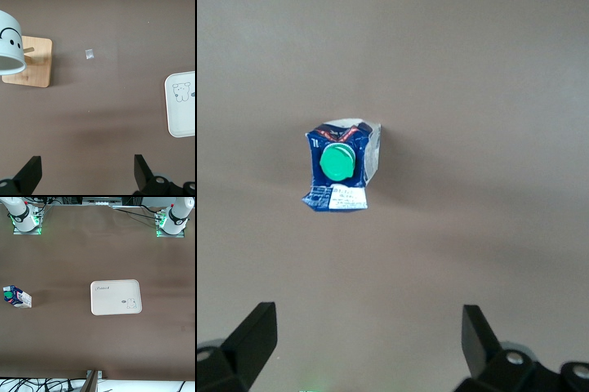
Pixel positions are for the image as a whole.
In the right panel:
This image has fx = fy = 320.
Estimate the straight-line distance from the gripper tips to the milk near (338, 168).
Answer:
16.5 centimeters.
